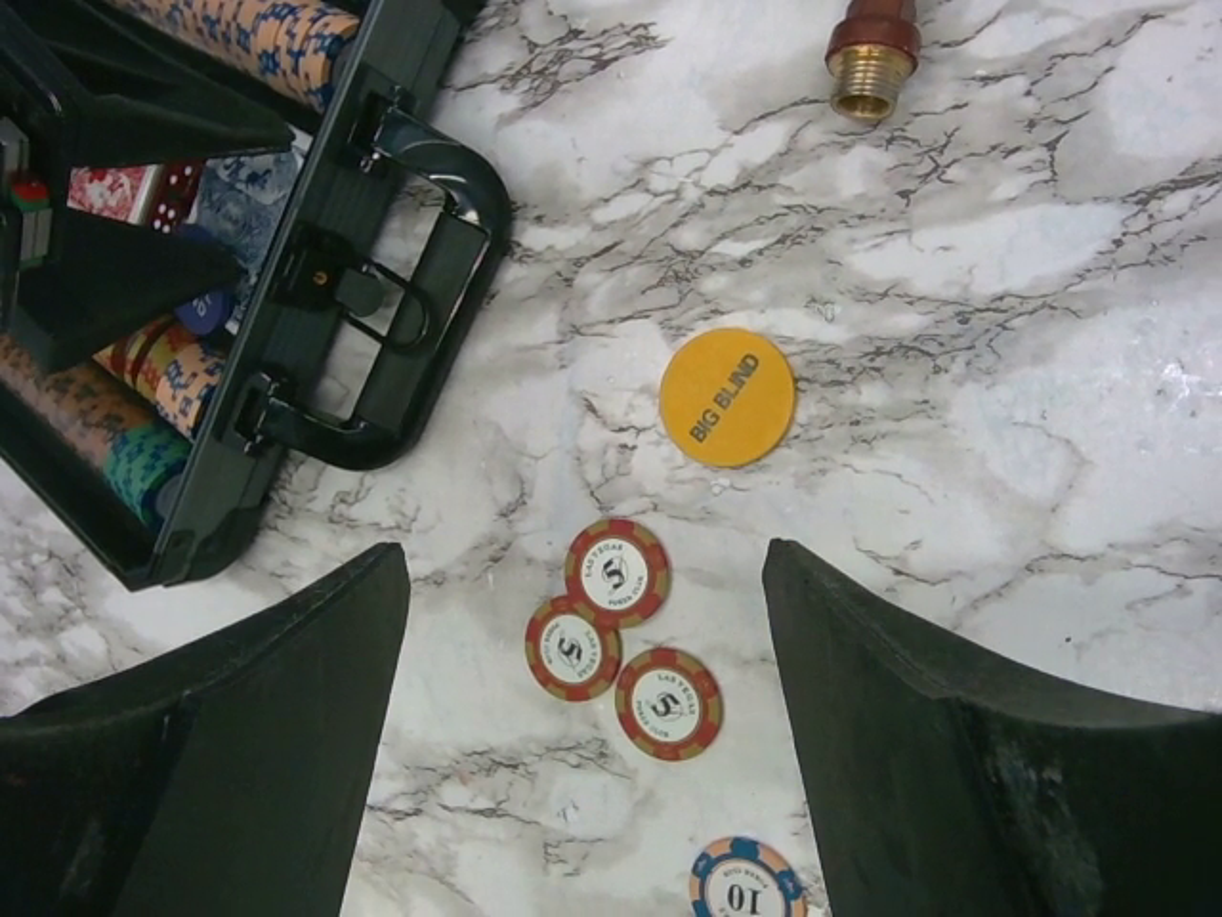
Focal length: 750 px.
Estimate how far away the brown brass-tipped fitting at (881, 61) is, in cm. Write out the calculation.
True size ≈ 2.7 cm
Edges: (825, 61), (917, 61)
Size in pixels = 917 − 825 = 92 px
Depth = focal length × true size / size in pixels = 750 × 2.7 / 92 = 22.0 cm
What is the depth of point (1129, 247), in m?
0.21
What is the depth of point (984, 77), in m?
0.23
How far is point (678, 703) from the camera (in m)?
0.27
